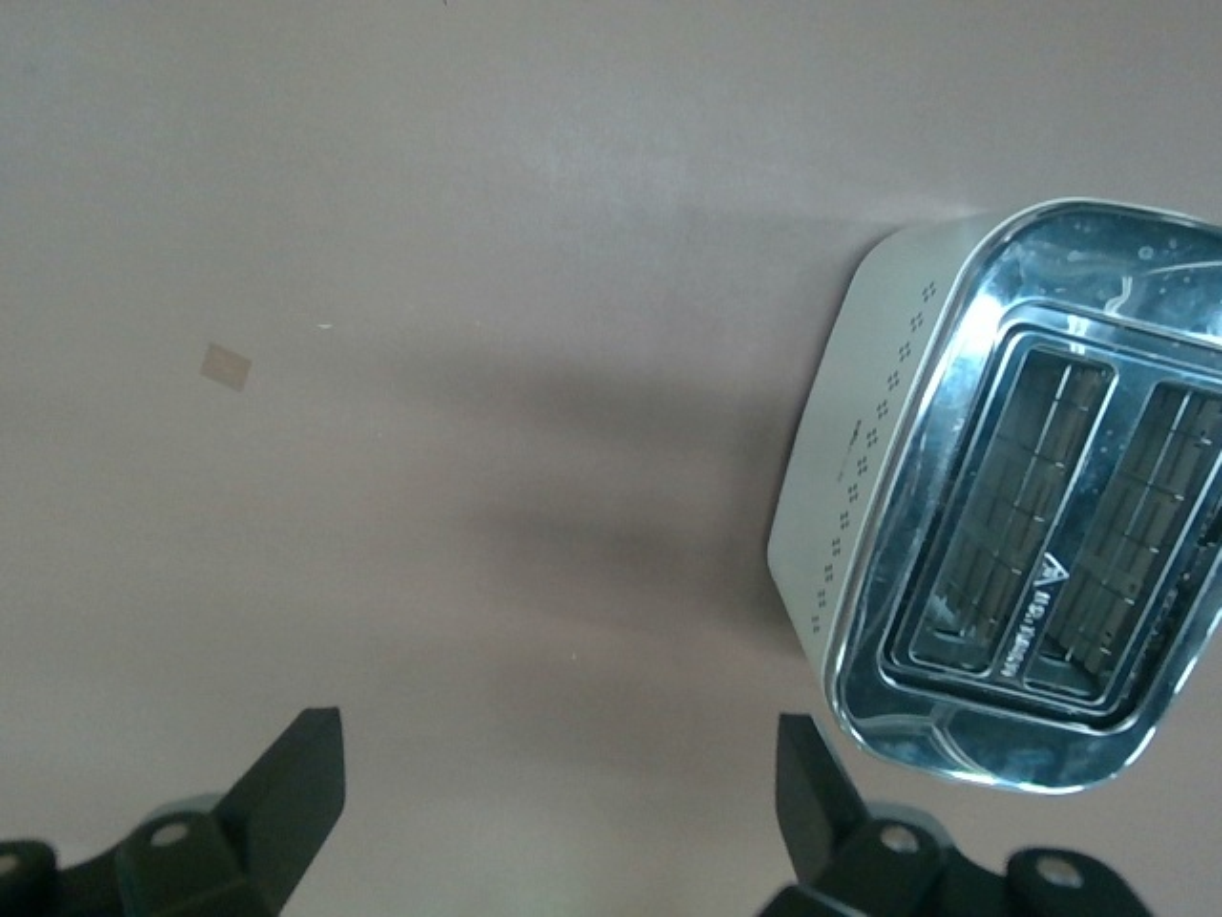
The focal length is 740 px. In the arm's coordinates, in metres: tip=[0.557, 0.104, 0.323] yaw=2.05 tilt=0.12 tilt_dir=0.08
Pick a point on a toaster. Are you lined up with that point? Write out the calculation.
Toaster: at (995, 539)
Where the gripper would land: (616, 441)
Offset right in the picture ≈ 0.175 m
Offset up in the picture ≈ -0.014 m
Picture right, in the arm's axes = (cos(yaw), sin(yaw)) = (cos(2.05), sin(2.05)) = (-0.461, 0.887)
Picture up, in the arm's axes = (-sin(yaw), cos(yaw)) = (-0.887, -0.461)
Move = offset right · picture right + offset up · picture up = 0.175 · (-0.461, 0.887) + (-0.014) · (-0.887, -0.461) = (-0.068, 0.162) m
Goal = tip + move = (0.557, 0.104) + (-0.068, 0.162) = (0.489, 0.266) m
Length of the move = √((-0.068)² + 0.162²) = 0.176 m
Lined up (within 0.02 m)? 0.176 ≥ 0.02, so no
